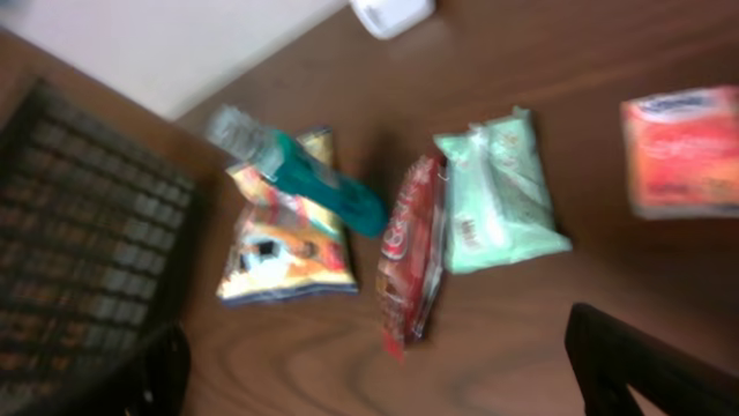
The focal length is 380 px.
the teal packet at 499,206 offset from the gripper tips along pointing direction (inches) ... 6.3
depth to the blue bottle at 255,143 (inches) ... 10.8
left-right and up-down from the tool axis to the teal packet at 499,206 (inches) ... 3.5 right; 1.4 down
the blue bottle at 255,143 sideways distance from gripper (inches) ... 3.2 left
